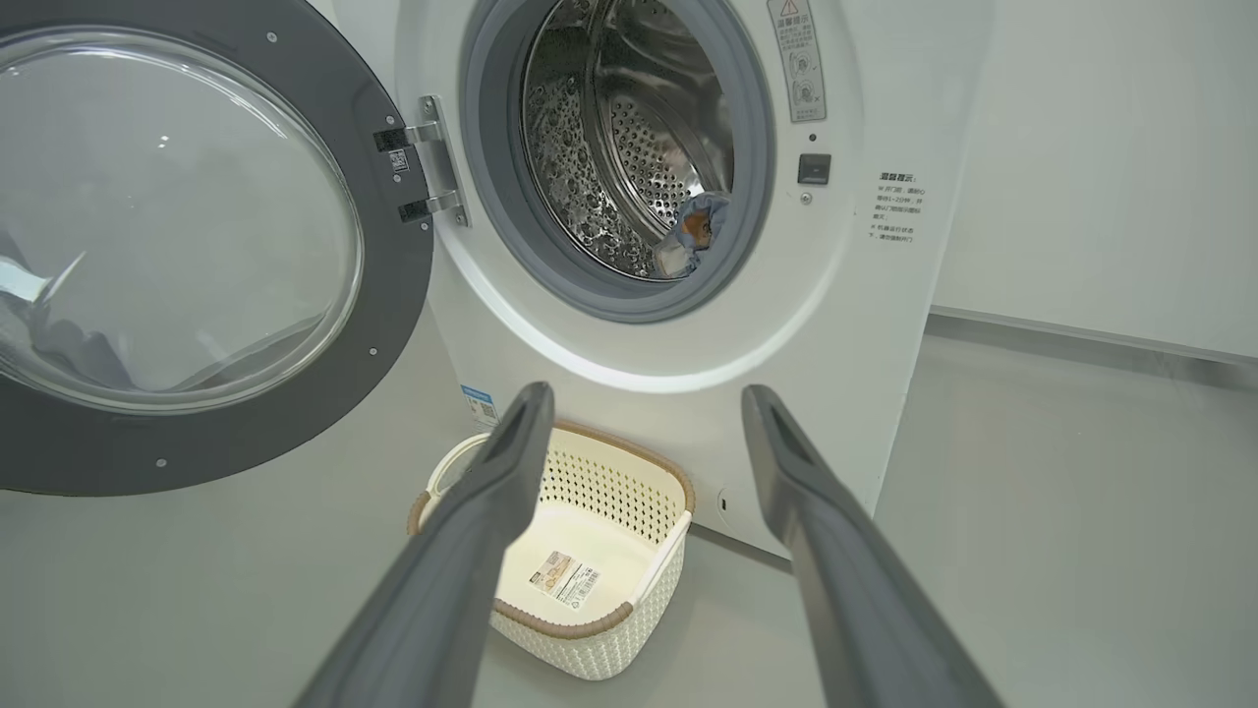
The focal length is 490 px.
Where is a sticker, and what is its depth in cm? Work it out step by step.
Location: (565, 578)
Opposite edges: (542, 564), (590, 593)
Span in pixels = √((590 − 542)² + (593 − 564)²) = 56 px
Real span ≈ 7.2 cm
Depth = focal length × real span / span in pixels = 490 × 7.2 / 56 = 63.0 cm
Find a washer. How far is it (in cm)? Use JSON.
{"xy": [268, 173], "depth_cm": 39.8}
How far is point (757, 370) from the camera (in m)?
0.450
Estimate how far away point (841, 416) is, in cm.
43.4
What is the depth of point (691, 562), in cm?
61.1
